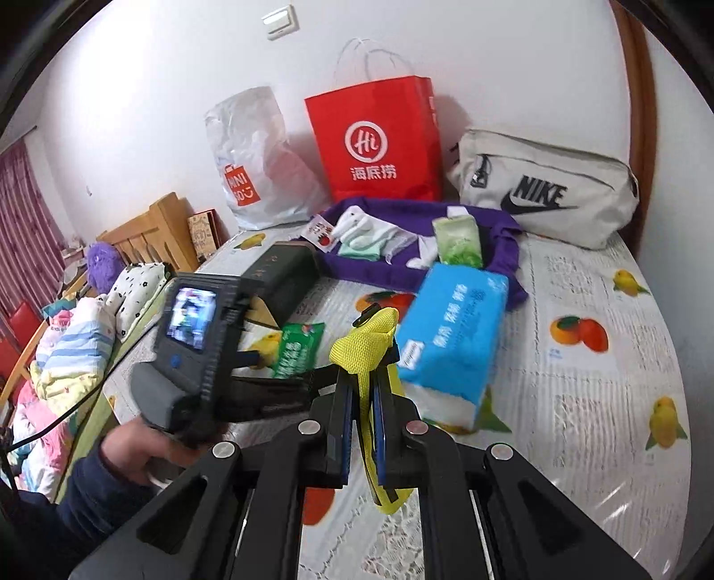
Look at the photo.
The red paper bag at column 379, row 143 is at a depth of 446 mm.
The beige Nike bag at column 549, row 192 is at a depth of 345 mm.
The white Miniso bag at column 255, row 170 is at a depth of 480 mm.
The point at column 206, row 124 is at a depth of 424 mm.
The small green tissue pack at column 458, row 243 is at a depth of 336 mm.
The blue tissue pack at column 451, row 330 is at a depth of 224 mm.
